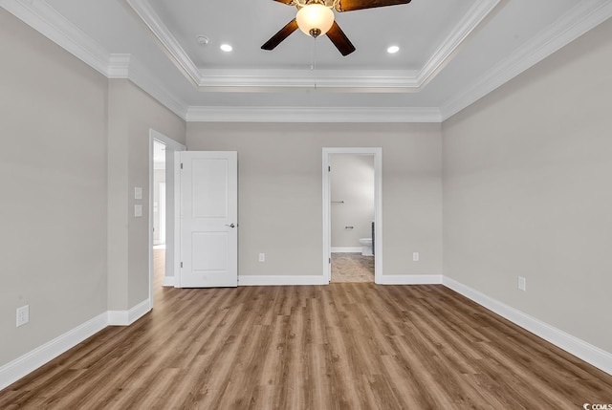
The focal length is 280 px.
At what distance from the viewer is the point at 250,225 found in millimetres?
4230

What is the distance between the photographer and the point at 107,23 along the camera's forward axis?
7.45 feet

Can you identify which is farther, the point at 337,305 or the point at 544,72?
the point at 337,305

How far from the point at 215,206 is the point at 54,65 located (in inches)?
88.9

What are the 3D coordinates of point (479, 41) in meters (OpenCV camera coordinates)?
(1.58, -1.49, 2.54)

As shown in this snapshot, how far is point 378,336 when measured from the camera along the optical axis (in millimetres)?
2514

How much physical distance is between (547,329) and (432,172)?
2.44 m

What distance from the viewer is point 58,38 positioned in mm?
2219

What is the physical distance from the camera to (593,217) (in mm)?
2057

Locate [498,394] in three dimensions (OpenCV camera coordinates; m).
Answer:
(1.20, 1.18, 1.74)

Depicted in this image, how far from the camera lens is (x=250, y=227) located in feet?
13.9

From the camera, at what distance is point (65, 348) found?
227 cm

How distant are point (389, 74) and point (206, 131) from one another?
274 centimetres

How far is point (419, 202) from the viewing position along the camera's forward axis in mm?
4273

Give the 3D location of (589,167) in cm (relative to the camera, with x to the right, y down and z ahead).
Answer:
(211, -28, 208)

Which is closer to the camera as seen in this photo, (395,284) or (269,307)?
(269,307)

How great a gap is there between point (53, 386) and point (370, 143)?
13.7ft

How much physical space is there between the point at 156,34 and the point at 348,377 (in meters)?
3.27

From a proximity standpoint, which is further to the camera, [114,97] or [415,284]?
[415,284]

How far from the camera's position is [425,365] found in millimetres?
2059

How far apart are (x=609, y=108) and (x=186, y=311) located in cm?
414

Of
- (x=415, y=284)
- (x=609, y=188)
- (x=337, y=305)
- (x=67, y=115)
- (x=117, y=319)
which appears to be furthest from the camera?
(x=415, y=284)

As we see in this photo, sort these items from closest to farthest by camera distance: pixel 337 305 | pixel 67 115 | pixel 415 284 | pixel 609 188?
pixel 609 188, pixel 67 115, pixel 337 305, pixel 415 284
